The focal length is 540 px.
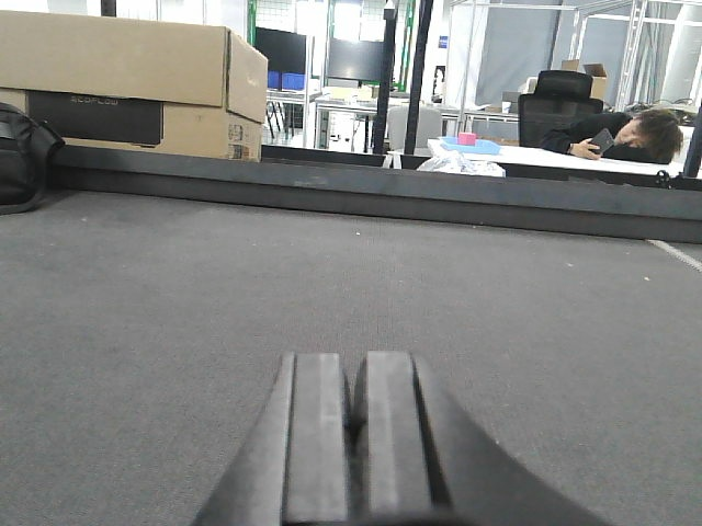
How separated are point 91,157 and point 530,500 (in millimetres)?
984

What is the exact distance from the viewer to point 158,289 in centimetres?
56.8

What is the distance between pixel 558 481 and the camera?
13.22 inches

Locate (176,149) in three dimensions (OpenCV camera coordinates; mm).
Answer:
(-296, -163, 932)

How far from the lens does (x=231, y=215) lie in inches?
34.04

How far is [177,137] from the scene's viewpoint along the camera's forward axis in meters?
0.93

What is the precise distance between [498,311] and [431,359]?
5.52 inches

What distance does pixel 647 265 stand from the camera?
0.76 metres

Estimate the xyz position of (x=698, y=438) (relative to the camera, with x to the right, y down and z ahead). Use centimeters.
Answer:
(24.6, 13.8, 38.6)

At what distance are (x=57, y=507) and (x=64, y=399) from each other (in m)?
0.11

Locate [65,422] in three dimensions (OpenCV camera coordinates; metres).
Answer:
(-0.185, 0.116, 0.358)

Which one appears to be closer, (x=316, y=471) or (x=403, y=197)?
(x=316, y=471)

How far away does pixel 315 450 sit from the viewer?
0.08 meters

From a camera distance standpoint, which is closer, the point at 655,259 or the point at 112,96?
the point at 655,259

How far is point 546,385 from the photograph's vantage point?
44.2 centimetres

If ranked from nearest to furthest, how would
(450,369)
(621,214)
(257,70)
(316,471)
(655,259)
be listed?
(316,471)
(450,369)
(655,259)
(621,214)
(257,70)

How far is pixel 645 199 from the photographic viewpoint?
0.86 metres

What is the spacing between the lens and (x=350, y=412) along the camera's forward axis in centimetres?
9.1

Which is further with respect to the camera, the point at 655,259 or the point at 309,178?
the point at 309,178

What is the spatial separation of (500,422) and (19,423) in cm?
32.3

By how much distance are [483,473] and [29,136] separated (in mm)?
923

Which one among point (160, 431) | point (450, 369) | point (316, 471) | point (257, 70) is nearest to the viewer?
point (316, 471)

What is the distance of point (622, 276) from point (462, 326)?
0.30 metres
